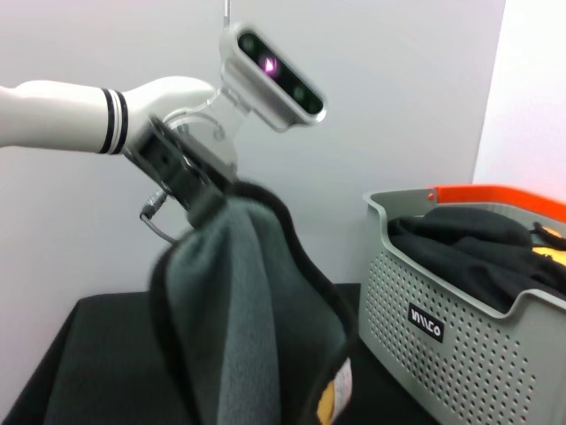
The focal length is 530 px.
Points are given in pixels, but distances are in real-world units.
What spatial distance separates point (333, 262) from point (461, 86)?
0.317m

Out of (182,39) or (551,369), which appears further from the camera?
(182,39)

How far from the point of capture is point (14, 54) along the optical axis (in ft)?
2.138

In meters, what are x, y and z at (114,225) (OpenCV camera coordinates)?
(-0.239, 0.015, 0.737)

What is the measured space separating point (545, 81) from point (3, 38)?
67.4 cm

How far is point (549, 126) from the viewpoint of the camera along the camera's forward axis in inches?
27.35

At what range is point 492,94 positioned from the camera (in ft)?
2.573

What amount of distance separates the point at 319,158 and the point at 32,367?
1.655 feet

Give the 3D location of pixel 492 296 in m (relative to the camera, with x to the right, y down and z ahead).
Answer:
(0.171, 0.069, 0.454)

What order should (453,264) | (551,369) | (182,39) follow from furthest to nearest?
1. (182,39)
2. (453,264)
3. (551,369)

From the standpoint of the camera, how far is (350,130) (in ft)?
2.492

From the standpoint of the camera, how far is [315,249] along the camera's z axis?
80.4cm

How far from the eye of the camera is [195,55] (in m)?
0.689

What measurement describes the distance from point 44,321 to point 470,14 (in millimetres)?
731

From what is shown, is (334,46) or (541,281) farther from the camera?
(334,46)

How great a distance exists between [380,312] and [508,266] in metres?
0.182

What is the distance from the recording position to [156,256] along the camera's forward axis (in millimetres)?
763

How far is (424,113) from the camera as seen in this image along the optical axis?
77.6 centimetres

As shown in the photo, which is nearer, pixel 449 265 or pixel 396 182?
pixel 449 265

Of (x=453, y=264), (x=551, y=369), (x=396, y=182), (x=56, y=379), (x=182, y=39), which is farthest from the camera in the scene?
(x=396, y=182)

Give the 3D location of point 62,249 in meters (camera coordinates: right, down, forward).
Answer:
(-0.307, 0.047, 0.733)

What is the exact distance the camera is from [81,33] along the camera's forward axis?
2.160 feet

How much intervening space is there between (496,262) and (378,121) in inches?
13.38
